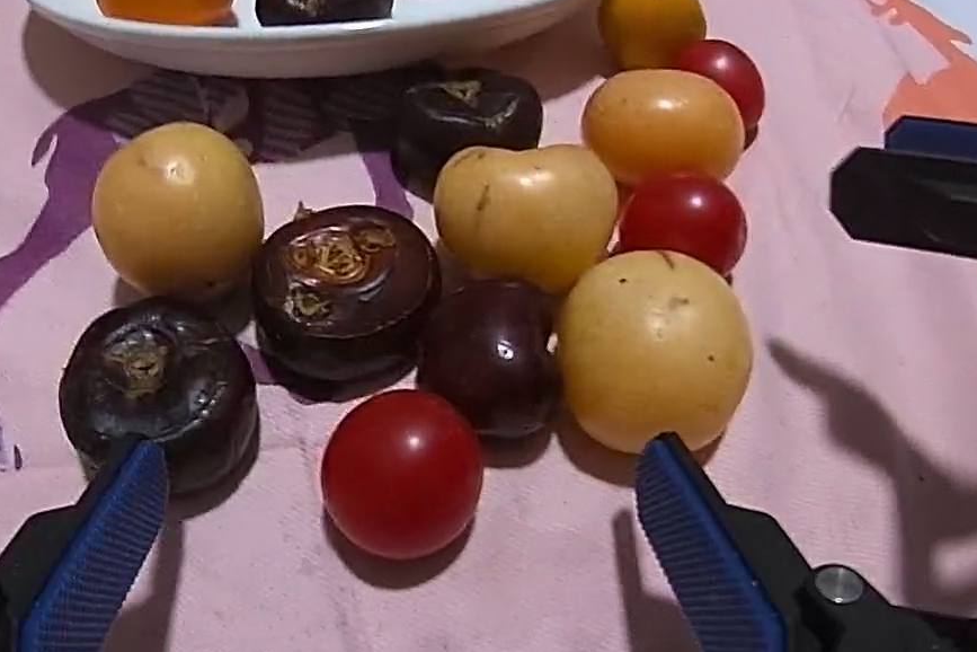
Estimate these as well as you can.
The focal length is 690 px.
Suppose someone at the camera is told the red tomato seen at (x=400, y=464) is rightward of the yellow fruit seen at (x=650, y=16). Were they told the truth? no
For the yellow fruit seen at (x=650, y=16) to be deleted by the crop, which half of the frame should be trimmed off, left or right? right
